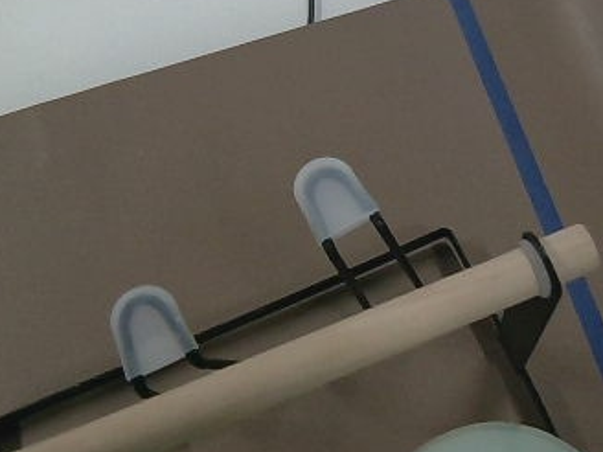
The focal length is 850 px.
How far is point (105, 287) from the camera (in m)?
0.413
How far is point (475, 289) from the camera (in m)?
0.222
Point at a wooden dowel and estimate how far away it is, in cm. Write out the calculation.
Position in the image: (140, 432)
Edges: (174, 389), (193, 437)
Size in pixels = √((193 - 174)² + (437 - 389)²) = 52 px
Actual size ≈ 1.3 cm
Distance from the camera = focal length × actual size / size in pixels = 850 × 1.3 / 52 = 21.2 cm
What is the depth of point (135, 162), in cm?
43.7
